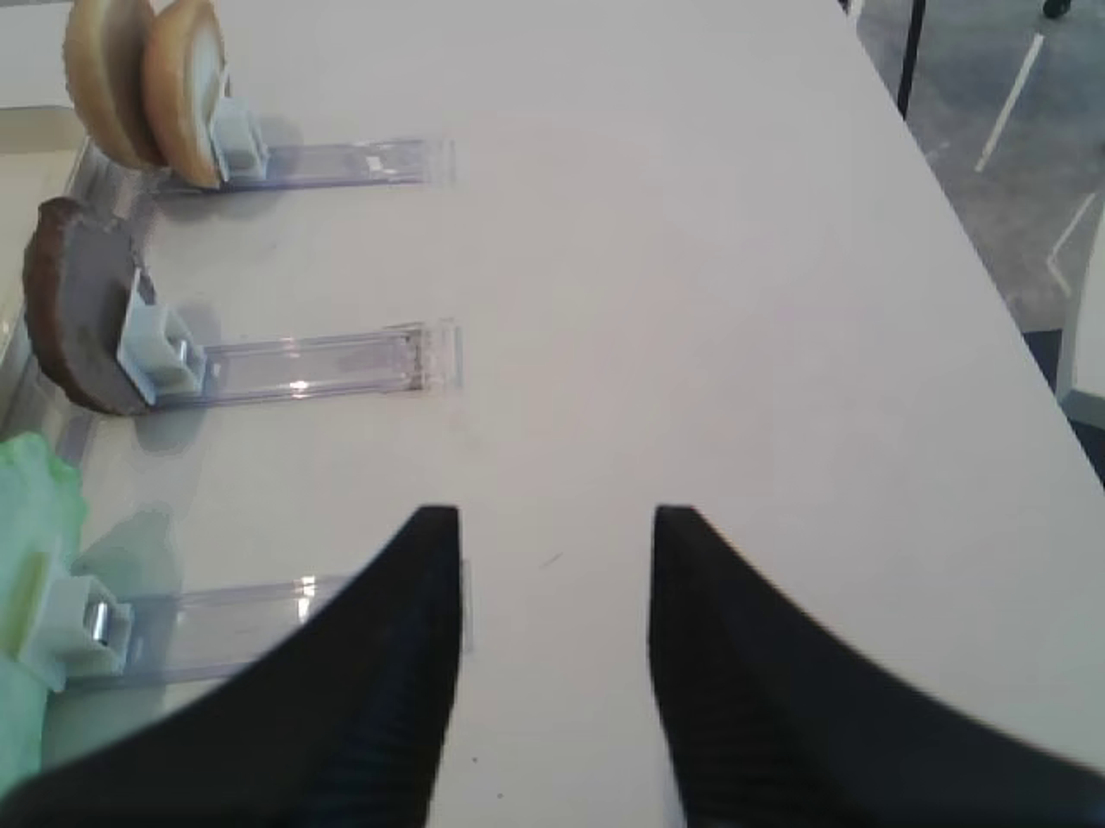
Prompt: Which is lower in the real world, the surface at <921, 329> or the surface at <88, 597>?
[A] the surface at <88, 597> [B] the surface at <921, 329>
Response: [B] the surface at <921, 329>

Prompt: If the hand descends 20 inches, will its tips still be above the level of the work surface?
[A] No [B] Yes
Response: [A] No

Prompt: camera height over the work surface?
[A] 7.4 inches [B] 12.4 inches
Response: [B] 12.4 inches

